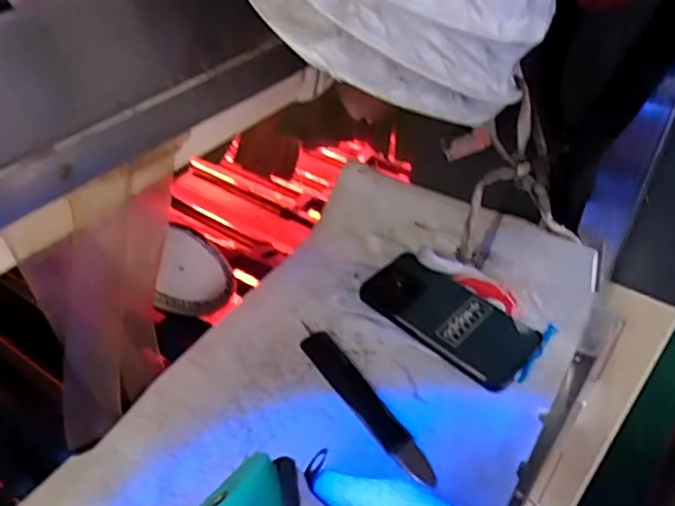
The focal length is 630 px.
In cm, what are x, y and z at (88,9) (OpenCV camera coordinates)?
(-14.2, -13.9, 35.9)

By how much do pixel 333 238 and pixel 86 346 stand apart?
0.933ft

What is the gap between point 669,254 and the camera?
0.564 meters

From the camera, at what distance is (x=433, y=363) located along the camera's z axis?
56.3 cm

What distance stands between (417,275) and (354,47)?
0.292 metres

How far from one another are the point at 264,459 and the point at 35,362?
0.371 metres

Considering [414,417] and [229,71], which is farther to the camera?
[414,417]

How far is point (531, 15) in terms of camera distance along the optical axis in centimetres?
37.2

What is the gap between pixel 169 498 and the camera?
0.464 meters

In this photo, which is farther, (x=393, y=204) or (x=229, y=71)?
(x=393, y=204)

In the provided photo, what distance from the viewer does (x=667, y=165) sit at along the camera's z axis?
496 millimetres

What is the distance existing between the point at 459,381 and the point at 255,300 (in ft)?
0.673

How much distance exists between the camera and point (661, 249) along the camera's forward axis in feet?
1.856

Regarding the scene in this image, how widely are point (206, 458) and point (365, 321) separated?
0.634 feet

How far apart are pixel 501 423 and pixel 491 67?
0.292m

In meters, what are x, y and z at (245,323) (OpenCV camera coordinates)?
(-0.086, 0.066, 0.589)

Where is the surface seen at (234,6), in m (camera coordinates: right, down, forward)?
(-0.073, -0.175, 0.447)

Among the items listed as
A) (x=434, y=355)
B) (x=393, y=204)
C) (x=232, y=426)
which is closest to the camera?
(x=232, y=426)

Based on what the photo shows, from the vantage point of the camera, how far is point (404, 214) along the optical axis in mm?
674

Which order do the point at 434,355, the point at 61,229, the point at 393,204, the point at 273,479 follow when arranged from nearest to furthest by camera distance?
the point at 273,479, the point at 61,229, the point at 434,355, the point at 393,204

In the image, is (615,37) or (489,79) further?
(615,37)

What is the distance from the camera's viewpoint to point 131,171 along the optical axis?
0.424m

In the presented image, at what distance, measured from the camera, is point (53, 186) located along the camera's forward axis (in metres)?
0.379
